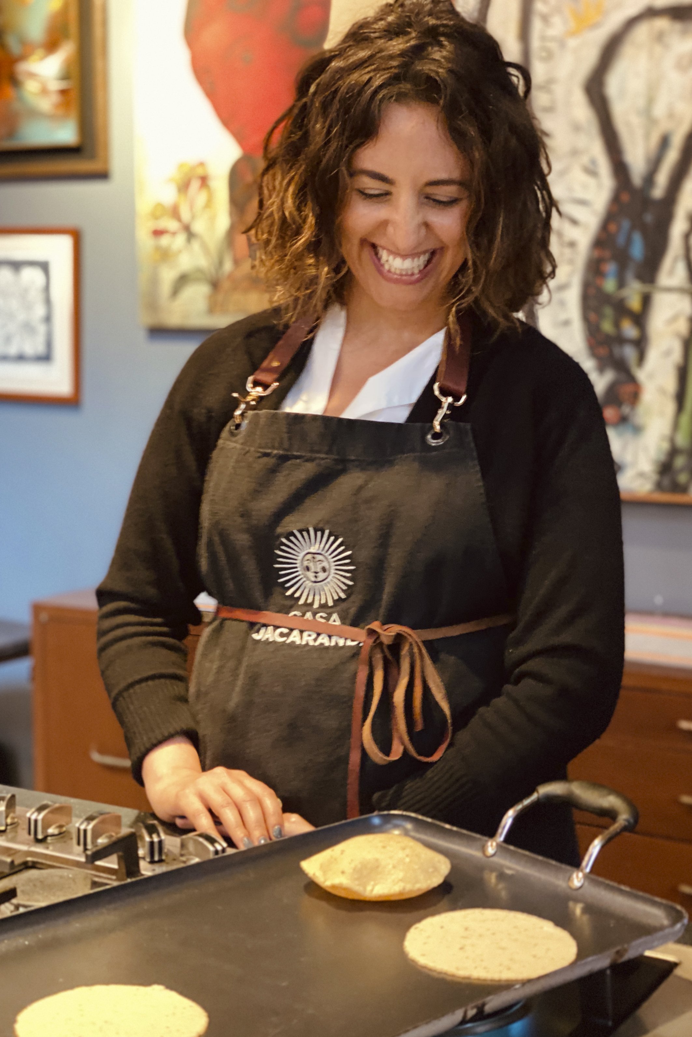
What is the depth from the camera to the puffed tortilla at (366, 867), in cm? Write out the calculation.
Opposite edges: (300, 866), (451, 866)
Actual span across the line of sight ≈ 12.8 cm
Span in pixels = 451 - 300 = 151 px
Focal length ≈ 1170 px
Depth = focal length * actual span / span in pixels = 1170 * 12.8 / 151 = 99.2 cm
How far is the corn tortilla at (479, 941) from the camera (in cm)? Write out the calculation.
Opposite edges: (403, 945), (577, 945)
Actual span across the line of sight ≈ 13.3 cm
Span in pixels = 577 - 403 = 174 px
Depth = focal length * actual span / span in pixels = 1170 * 13.3 / 174 = 89.4 cm
